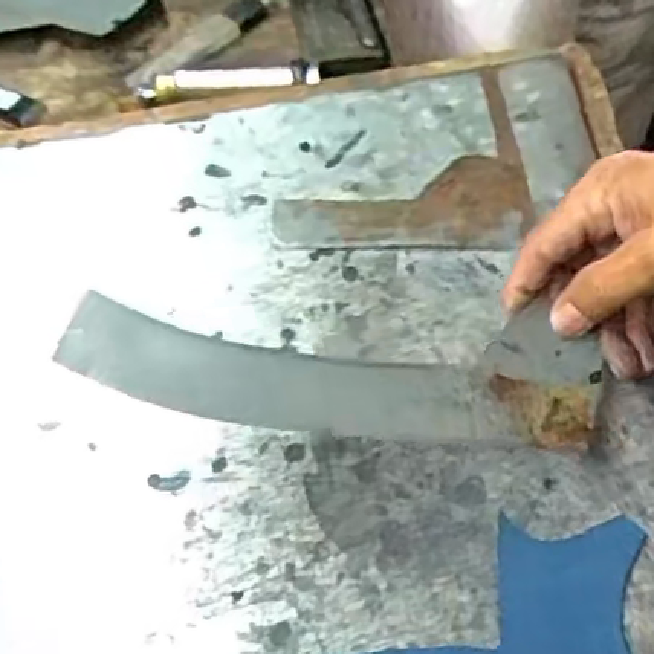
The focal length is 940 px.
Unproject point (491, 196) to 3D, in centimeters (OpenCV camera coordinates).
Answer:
(9.1, -7.2, 51.8)

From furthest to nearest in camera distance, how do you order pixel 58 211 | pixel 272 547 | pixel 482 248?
pixel 58 211, pixel 482 248, pixel 272 547

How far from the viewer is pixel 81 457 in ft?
1.53

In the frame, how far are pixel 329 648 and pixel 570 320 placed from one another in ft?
0.58

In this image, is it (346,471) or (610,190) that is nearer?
(610,190)

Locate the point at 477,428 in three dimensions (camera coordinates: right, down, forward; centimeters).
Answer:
(6.5, 4.4, 40.2)

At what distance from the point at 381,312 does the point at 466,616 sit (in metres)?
0.16

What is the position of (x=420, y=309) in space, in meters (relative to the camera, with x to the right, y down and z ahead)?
(0.049, -0.009, 0.488)

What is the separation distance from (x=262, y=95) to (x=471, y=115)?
132mm

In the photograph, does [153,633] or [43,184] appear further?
[43,184]

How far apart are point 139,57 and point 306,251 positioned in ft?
0.74

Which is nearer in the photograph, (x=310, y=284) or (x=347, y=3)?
(x=310, y=284)

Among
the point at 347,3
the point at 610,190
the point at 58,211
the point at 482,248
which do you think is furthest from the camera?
the point at 347,3

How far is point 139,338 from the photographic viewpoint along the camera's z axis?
1.247 ft

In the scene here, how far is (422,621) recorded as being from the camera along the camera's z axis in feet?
1.32

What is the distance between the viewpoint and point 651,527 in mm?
408

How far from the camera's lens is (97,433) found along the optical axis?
18.58 inches

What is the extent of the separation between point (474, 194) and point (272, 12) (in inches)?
9.36

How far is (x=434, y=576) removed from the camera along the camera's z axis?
412 mm

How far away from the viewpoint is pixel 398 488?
43.7 cm

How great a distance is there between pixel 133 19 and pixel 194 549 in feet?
1.28

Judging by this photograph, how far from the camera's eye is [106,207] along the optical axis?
0.56 m

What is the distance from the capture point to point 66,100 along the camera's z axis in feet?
2.11
